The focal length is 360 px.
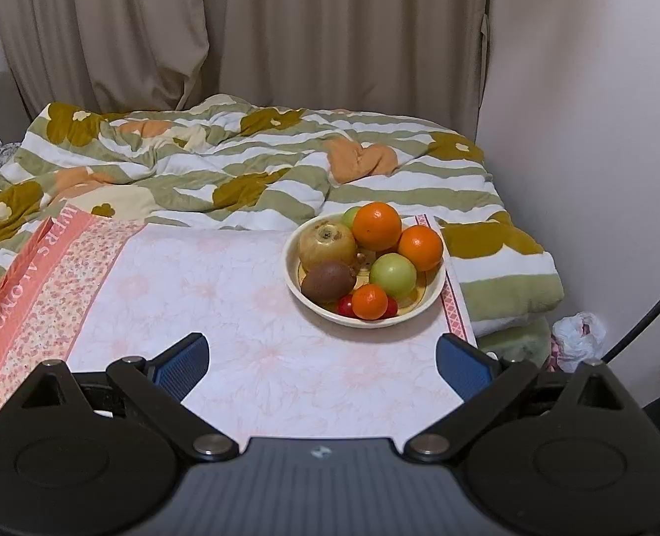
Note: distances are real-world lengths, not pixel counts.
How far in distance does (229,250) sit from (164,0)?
1.194 metres

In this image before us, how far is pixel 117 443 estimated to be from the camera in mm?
52

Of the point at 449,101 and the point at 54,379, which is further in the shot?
the point at 449,101

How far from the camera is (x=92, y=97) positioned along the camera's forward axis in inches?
50.20

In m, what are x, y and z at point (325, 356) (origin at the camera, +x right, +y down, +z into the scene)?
(-0.004, 0.094, 0.388)

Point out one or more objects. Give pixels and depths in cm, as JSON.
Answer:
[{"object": "wall", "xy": [612, 119], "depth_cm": 59.7}, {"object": "kiwi", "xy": [328, 281], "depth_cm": 40.2}, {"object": "white bag", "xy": [580, 334], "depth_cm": 71.4}, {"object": "yellow-brown pear", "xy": [327, 243], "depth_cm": 42.9}, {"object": "pink floral cloth", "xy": [226, 302], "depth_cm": 43.5}, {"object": "green apple", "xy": [393, 275], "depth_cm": 41.2}]

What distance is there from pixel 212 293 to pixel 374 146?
785 millimetres

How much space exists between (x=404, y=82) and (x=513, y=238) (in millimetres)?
1048

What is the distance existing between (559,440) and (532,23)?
1.241 m

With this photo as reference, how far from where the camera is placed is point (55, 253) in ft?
1.570

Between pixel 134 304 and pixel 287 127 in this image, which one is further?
pixel 287 127

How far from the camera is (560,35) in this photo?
708 millimetres

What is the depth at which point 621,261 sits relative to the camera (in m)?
0.624

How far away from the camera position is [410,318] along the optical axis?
1.271ft

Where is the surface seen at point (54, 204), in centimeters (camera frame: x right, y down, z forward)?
(-78.9, -17.3, 83.4)

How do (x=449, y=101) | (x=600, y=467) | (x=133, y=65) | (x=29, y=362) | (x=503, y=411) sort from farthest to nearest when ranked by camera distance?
(x=449, y=101)
(x=133, y=65)
(x=29, y=362)
(x=503, y=411)
(x=600, y=467)

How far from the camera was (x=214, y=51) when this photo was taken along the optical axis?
1264 millimetres

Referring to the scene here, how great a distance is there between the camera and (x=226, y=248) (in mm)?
507
